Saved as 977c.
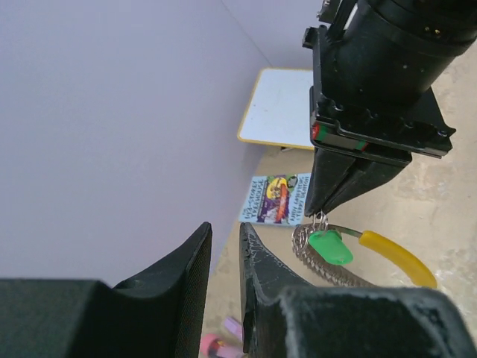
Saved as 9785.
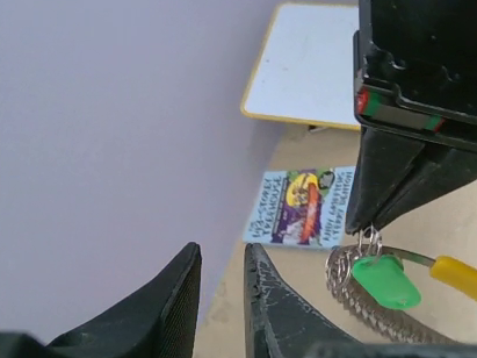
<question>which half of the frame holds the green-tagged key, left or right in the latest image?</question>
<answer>right</answer>
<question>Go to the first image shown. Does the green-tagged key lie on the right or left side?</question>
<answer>right</answer>
